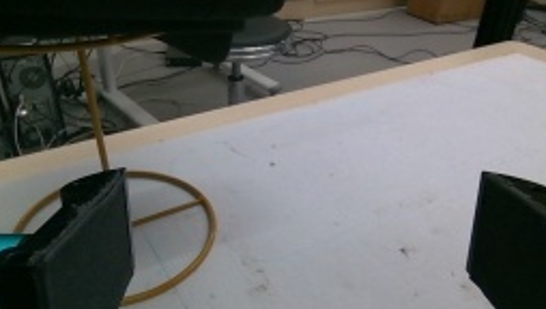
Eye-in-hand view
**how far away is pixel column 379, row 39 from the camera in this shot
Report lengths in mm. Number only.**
2768

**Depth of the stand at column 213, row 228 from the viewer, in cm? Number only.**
37.7

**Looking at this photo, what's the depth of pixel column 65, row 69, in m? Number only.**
2.171

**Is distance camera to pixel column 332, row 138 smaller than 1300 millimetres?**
Yes

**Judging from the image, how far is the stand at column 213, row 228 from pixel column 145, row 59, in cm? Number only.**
222.6

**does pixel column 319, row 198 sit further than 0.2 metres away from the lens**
Yes

